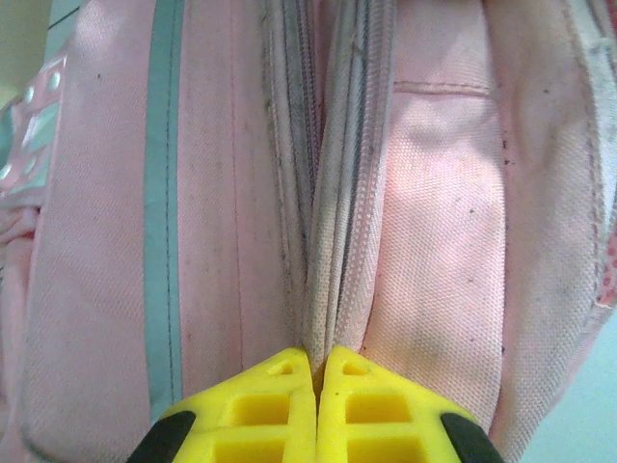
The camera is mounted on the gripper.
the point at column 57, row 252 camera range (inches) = 6
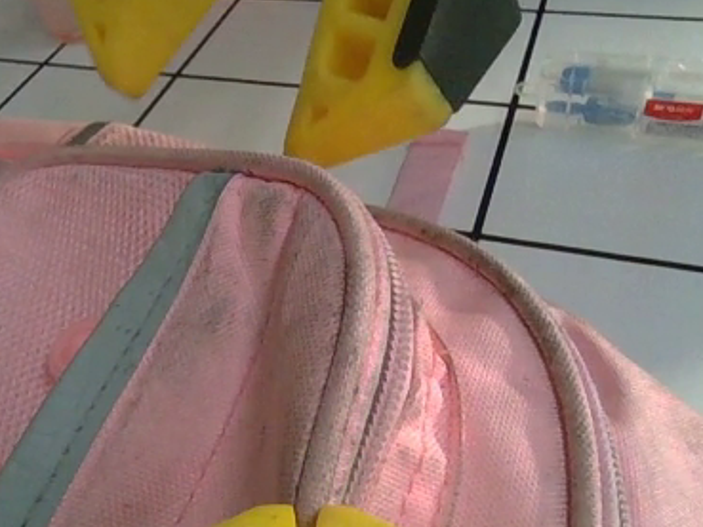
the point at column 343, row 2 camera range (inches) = 6
